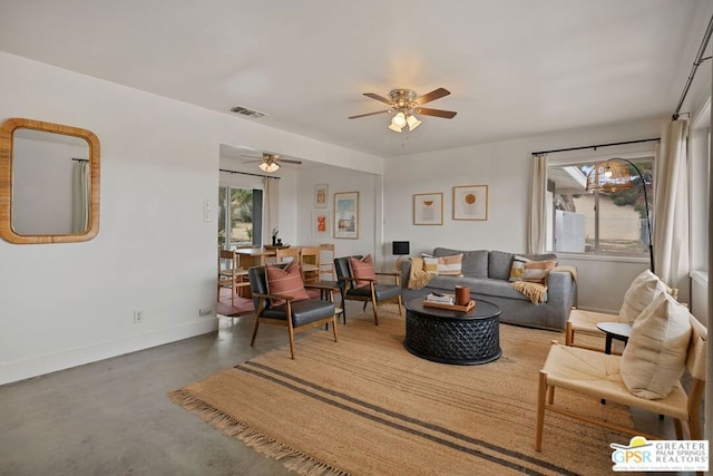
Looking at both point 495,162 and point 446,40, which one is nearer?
point 446,40

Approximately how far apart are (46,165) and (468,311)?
158 inches

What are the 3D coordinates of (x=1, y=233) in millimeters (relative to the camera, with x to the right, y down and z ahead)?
(-2817, -35, 2811)

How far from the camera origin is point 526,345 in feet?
12.5

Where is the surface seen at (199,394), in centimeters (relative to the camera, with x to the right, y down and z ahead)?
(-117, 117, 264)

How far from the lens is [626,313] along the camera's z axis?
9.36 feet

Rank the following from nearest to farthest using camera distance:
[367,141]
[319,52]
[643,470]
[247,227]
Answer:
[643,470]
[319,52]
[367,141]
[247,227]

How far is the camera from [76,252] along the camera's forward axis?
3.20 m

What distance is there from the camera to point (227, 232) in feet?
24.6

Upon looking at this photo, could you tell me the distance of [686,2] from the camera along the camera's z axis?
2148mm

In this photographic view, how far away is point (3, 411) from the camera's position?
2.39 m

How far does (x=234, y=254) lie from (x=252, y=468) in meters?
4.21

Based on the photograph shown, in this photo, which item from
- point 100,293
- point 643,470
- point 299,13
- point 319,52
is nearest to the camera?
point 643,470

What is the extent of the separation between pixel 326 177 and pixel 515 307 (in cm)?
498

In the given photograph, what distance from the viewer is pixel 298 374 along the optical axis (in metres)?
2.99

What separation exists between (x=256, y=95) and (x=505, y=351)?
3.66 meters

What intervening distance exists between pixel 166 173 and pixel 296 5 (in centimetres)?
244

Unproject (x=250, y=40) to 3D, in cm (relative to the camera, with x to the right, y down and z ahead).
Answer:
(-78, -145, 261)

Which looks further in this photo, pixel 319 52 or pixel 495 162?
pixel 495 162

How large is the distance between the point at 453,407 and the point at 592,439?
0.80 m

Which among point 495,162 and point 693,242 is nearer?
point 693,242

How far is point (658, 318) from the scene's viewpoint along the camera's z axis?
1791 millimetres

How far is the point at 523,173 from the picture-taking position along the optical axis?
218 inches
